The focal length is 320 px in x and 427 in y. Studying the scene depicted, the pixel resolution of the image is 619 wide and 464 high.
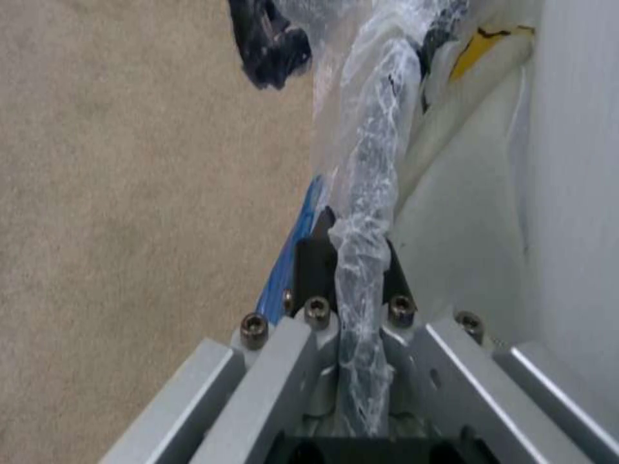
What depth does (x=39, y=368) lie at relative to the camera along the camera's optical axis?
1.227ft

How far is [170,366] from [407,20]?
423mm

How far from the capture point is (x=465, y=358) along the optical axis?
0.074 m

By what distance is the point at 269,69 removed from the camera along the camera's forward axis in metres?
0.185

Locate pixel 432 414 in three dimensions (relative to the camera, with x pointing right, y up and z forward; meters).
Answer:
(0.034, -0.037, 0.084)

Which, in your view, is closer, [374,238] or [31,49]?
[374,238]

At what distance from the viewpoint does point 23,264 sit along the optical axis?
0.412 meters

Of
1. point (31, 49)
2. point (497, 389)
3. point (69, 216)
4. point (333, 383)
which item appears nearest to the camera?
point (497, 389)

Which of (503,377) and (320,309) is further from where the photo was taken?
(320,309)

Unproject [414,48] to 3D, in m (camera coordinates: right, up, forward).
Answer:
(0.036, 0.047, 0.104)

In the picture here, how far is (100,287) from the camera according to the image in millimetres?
425

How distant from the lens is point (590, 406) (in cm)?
6.5

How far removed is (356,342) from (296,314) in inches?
0.78

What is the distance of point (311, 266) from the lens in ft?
0.350

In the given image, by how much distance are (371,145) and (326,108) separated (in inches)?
1.58

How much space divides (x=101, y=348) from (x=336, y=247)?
1.359ft

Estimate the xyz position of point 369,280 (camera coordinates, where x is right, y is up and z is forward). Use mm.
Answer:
(19, -10, 94)

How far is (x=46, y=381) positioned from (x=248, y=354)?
425 millimetres

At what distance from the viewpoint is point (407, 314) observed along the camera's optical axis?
9.2 centimetres

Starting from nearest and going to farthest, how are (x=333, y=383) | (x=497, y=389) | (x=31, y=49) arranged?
(x=497, y=389) < (x=333, y=383) < (x=31, y=49)

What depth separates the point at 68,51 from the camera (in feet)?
1.863

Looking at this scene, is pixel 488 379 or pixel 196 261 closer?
pixel 488 379

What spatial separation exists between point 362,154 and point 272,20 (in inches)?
3.93
